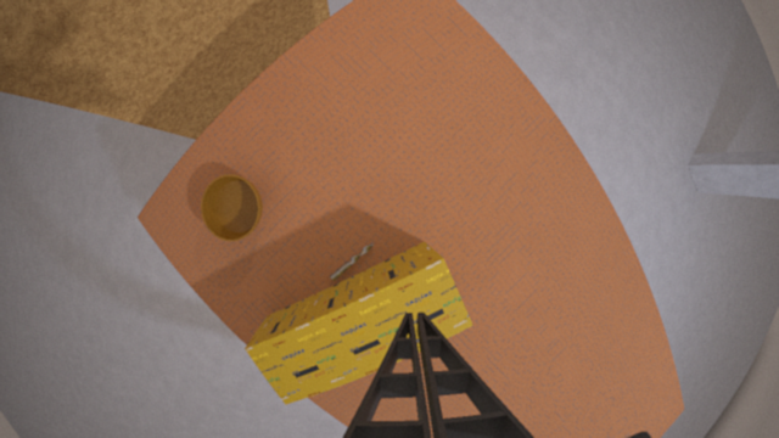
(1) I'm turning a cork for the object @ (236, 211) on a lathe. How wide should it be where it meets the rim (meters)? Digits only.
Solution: 0.07
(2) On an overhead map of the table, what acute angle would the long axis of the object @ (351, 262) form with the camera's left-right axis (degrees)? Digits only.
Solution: 40
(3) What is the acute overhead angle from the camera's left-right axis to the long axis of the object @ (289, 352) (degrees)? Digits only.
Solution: 26
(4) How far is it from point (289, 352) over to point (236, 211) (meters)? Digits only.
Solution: 0.17
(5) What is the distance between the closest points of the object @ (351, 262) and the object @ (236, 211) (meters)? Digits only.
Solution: 0.10
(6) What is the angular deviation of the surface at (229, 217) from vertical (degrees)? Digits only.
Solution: 90
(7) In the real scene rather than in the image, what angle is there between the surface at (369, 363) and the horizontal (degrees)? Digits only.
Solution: 0
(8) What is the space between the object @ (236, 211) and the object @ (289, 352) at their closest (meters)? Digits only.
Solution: 0.10
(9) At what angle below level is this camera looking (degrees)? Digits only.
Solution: 82
